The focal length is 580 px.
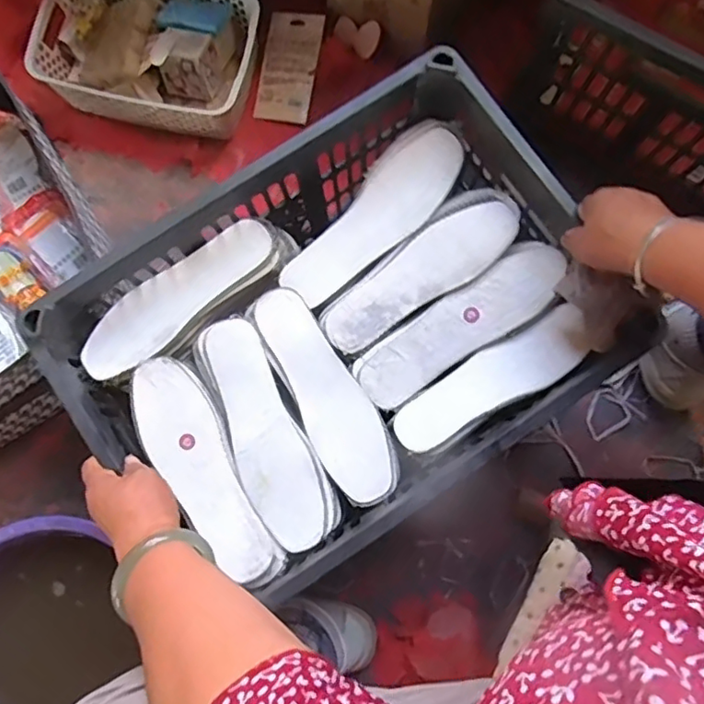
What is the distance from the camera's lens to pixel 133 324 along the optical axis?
0.57 m

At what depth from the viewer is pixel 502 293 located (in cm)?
58.0

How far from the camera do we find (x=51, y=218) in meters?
0.78

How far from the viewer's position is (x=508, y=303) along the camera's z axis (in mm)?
576

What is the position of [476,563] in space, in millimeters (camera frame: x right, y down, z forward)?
(161, 274, 745)

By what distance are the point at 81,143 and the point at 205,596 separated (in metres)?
0.76

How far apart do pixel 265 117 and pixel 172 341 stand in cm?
45.8

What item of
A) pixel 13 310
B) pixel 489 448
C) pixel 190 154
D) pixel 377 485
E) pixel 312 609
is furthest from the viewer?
pixel 190 154

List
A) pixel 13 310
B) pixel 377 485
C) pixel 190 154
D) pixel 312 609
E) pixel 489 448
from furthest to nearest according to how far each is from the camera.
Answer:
pixel 190 154
pixel 13 310
pixel 312 609
pixel 377 485
pixel 489 448

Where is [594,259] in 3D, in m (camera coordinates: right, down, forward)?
(0.199, -0.076, 0.475)

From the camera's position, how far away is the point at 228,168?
0.87 metres

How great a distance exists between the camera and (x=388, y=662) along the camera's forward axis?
28.27 inches

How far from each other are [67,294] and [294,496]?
0.926 ft

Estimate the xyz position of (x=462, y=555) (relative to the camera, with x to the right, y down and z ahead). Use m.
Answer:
(0.143, 0.264, 0.747)

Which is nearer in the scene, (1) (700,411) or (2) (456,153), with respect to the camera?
(2) (456,153)

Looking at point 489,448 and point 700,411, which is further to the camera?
point 700,411

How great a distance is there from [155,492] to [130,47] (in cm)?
65.3

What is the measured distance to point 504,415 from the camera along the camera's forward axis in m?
0.56

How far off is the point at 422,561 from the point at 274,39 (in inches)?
31.13

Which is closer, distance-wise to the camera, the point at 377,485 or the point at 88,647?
the point at 377,485

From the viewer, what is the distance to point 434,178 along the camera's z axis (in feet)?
1.95

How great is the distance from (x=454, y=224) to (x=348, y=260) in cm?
11.4

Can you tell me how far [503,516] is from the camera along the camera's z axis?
748mm
